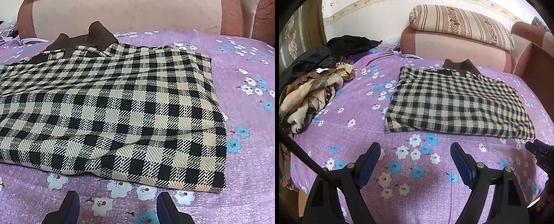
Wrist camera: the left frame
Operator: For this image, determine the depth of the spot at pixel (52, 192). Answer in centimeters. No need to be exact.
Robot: About 16 cm
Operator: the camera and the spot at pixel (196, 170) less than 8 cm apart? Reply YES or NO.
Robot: NO
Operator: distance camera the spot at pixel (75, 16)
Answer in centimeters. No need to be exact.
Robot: About 54 cm
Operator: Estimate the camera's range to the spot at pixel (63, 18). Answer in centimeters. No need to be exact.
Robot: About 55 cm
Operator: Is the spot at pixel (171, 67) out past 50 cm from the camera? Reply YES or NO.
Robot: NO
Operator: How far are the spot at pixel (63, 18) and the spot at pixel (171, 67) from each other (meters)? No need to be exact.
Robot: About 0.46 m
